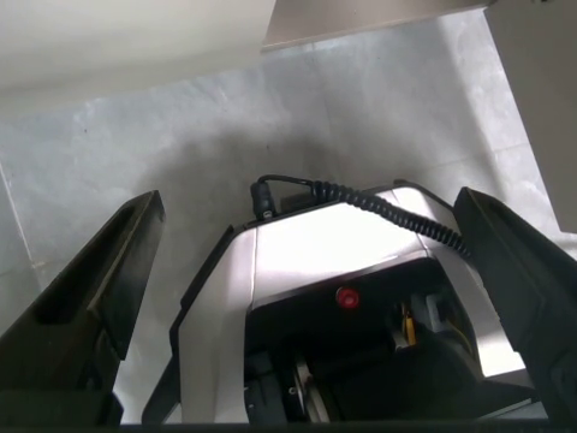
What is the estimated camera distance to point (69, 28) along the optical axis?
29.0 cm

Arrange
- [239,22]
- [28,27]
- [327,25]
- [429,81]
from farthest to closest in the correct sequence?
[429,81]
[327,25]
[239,22]
[28,27]

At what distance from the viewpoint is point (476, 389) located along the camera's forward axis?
362 millimetres

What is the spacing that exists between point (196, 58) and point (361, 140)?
37.3 cm

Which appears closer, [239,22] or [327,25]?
[239,22]

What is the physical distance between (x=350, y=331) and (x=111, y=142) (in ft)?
1.581

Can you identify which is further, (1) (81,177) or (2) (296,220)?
(1) (81,177)

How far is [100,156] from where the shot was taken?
25.31 inches

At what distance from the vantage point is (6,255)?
1.937 ft

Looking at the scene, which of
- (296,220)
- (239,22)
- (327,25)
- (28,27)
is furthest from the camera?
(327,25)

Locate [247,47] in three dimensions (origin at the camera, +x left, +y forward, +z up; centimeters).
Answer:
(5.0, 46.3, 19.9)

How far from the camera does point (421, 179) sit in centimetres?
75.5

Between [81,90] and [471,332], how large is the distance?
1.846 feet

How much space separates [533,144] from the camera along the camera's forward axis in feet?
2.166

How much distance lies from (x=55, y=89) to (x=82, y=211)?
28.9 cm

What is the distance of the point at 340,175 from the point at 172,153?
11.85 inches

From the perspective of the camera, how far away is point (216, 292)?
0.470m

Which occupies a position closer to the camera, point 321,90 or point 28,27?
point 28,27

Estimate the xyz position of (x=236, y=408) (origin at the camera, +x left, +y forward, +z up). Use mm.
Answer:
(63, 462, -230)

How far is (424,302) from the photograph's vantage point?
51.6 centimetres

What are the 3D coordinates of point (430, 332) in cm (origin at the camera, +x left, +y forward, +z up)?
(-17.5, 48.1, -14.3)

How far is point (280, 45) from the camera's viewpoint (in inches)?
21.85

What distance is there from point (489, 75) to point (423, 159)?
212 mm
